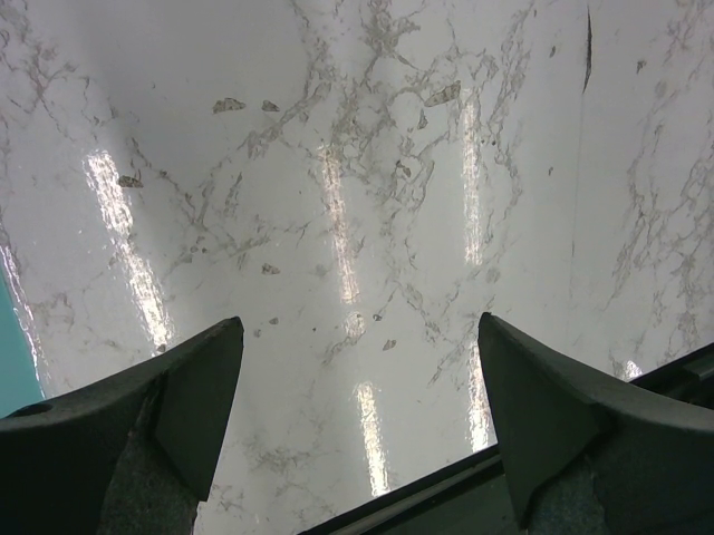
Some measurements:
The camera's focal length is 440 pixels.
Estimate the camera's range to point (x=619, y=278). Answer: Depth: 0.384 m.
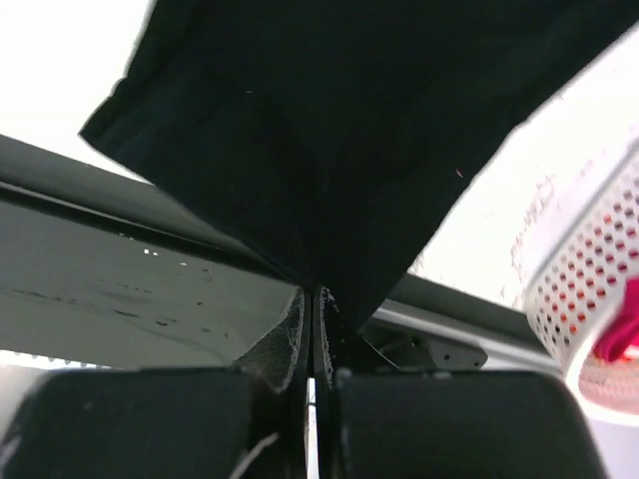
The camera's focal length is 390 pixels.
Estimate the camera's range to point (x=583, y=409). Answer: Depth: 0.323 m.
